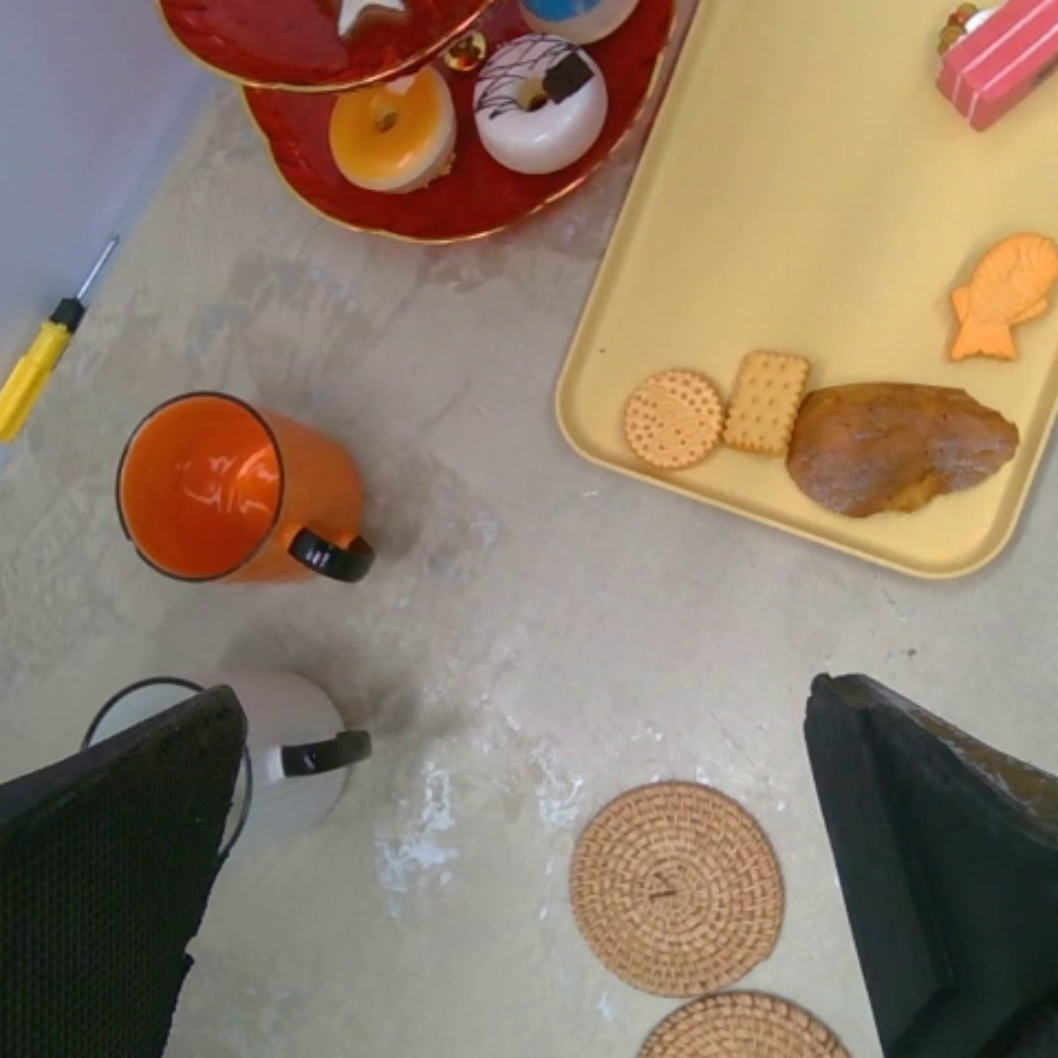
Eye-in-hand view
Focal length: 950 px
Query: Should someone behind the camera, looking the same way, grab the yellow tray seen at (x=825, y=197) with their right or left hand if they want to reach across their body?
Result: Left
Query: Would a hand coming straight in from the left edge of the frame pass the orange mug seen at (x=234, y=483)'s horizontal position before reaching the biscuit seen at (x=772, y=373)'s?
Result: Yes
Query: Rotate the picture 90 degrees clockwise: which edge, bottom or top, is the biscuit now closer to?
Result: Bottom
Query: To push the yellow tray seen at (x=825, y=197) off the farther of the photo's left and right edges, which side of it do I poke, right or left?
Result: Right
